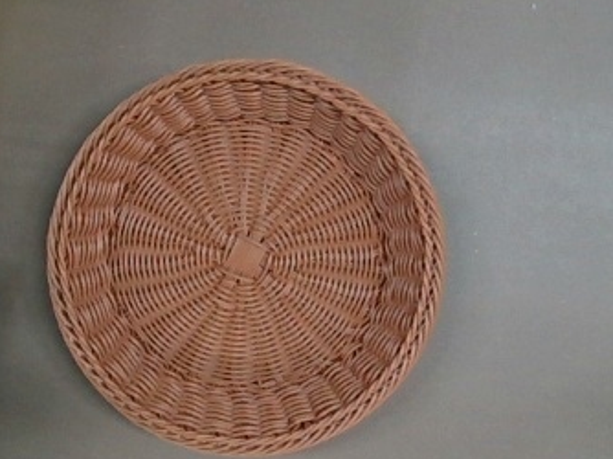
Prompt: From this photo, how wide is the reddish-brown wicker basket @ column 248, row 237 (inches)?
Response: 11.3 in

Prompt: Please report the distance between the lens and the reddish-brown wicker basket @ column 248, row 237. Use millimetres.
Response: 554 mm

